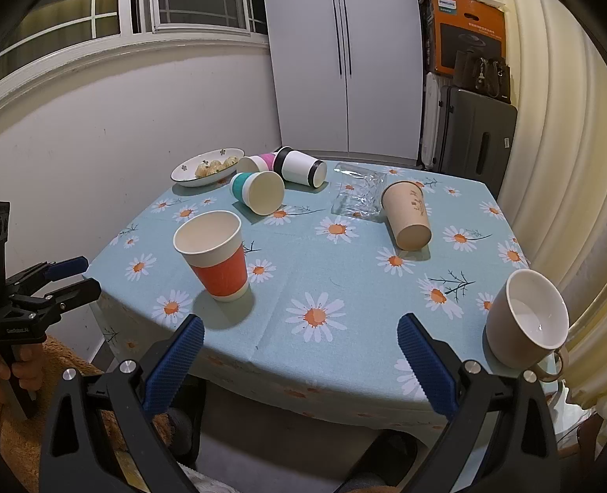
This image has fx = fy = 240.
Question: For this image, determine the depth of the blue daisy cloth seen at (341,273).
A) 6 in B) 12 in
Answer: B

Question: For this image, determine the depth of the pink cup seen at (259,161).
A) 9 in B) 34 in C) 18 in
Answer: C

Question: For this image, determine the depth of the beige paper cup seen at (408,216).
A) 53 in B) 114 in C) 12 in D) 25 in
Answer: C

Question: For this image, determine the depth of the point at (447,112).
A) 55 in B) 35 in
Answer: B

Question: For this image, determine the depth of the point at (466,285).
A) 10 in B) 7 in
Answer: A

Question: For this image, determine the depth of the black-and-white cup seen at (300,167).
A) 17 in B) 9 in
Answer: A

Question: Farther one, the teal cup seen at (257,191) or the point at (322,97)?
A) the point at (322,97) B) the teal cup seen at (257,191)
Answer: A

